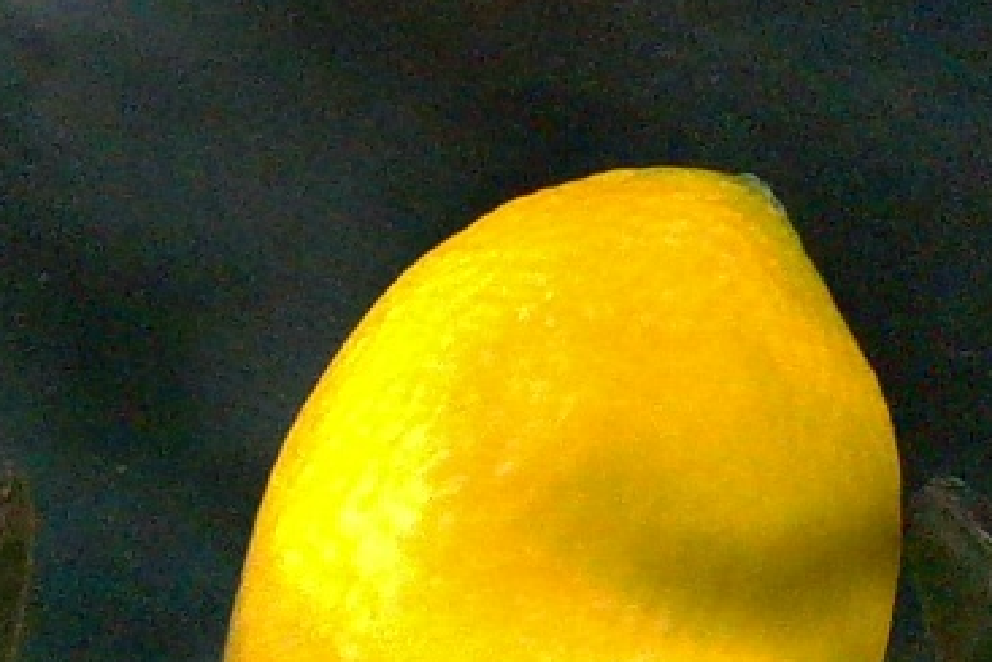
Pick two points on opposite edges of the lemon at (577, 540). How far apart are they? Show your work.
Physical span: about 5.6 cm
Endpoints: (252, 540), (901, 540)
Span in the image = 901 - 252 = 649 px
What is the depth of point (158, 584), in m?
0.13
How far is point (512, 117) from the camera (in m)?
0.14
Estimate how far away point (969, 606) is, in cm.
9.2
